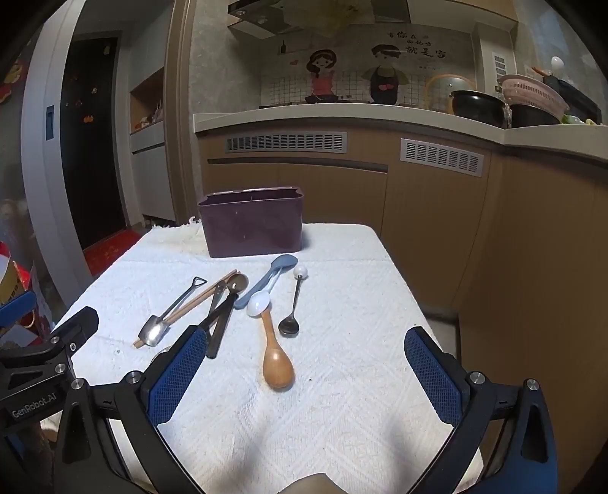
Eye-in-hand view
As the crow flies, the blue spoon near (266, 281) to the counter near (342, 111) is 65.7 cm.
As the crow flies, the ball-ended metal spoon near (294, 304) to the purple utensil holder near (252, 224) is 17.0 cm.
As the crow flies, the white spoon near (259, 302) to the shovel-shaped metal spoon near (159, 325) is 14.0 cm.
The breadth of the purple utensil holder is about 17.9 cm.
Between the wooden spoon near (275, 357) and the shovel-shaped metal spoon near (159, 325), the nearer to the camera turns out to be the wooden spoon.
